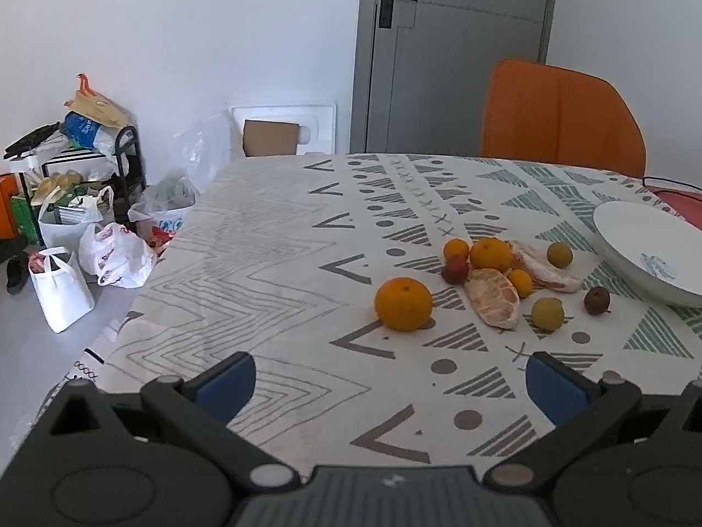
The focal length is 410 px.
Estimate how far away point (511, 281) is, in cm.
35.6
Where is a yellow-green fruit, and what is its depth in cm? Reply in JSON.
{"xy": [549, 316], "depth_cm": 31.9}
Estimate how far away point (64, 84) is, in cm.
134.1
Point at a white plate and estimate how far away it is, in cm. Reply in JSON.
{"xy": [674, 261], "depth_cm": 43.2}
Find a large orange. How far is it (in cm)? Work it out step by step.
Pixel: (404, 303)
Opposite edges: (374, 304), (432, 304)
Size in pixels = 432 - 374 = 58 px
Physical size ≈ 4.3 cm
Distance = focal length × physical size / size in pixels = 410 × 4.3 / 58 = 30.4 cm
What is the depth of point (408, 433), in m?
0.235
